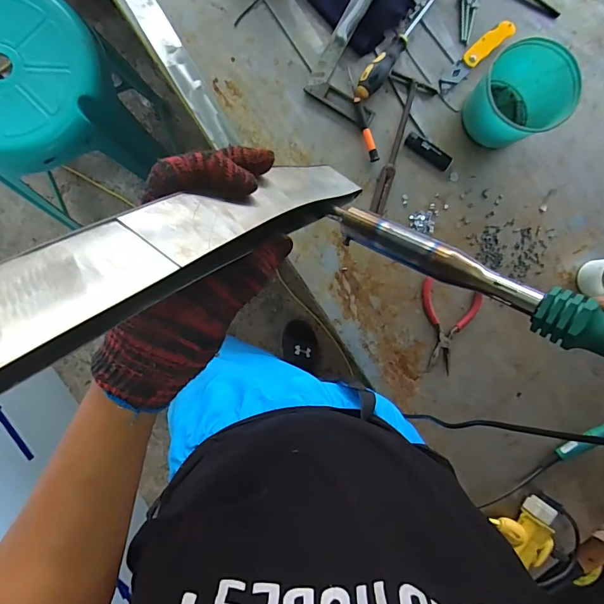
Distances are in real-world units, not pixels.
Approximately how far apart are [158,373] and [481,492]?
0.659 m

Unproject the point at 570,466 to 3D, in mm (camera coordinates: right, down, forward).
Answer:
(457, 279, 720)

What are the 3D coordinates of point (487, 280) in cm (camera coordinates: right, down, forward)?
(11.2, -1.3, 25.5)

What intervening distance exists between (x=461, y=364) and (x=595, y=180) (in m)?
0.380

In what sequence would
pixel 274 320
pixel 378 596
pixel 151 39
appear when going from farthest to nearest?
pixel 274 320
pixel 151 39
pixel 378 596

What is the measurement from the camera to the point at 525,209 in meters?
0.689

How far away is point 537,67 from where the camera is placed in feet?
2.036

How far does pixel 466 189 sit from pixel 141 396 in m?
0.608

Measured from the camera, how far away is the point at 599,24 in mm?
686

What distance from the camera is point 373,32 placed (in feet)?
2.111

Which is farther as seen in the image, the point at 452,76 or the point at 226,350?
the point at 226,350

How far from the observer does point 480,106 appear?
0.604 metres

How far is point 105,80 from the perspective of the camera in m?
0.682

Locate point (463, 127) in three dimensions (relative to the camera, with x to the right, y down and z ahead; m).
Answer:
(0.256, -0.277, 0.673)

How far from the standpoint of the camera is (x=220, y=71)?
628 millimetres

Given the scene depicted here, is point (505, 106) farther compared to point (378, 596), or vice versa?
point (505, 106)

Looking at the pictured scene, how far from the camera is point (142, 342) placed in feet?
0.764

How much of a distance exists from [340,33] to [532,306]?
22.00 inches

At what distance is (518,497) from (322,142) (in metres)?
0.666

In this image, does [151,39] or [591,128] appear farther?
[591,128]

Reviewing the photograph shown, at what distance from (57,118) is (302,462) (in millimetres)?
645

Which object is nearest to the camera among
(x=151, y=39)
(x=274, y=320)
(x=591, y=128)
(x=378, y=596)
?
(x=378, y=596)

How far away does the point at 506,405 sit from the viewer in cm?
70.8
